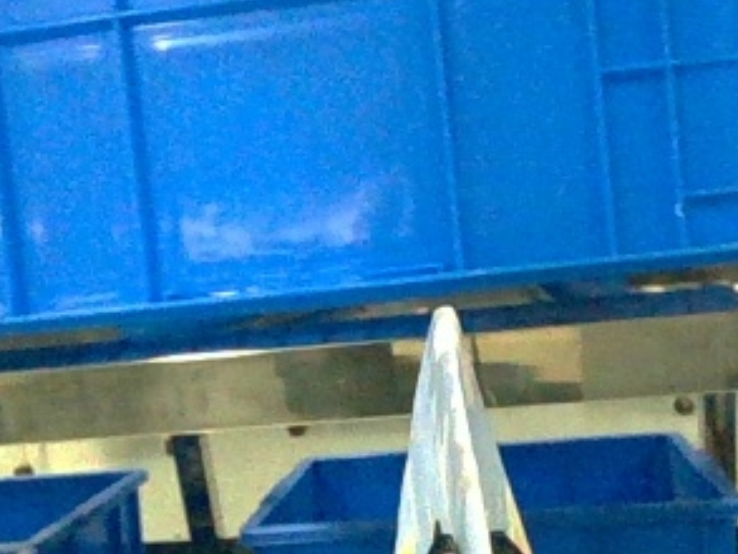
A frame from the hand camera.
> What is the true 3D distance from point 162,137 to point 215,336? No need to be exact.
10 cm
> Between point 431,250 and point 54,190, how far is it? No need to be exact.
17 cm
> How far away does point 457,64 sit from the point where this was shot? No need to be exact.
43 cm
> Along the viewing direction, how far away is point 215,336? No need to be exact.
47 cm
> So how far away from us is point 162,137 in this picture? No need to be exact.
44 cm
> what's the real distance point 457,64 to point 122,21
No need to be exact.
14 cm
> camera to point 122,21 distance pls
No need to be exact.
44 cm
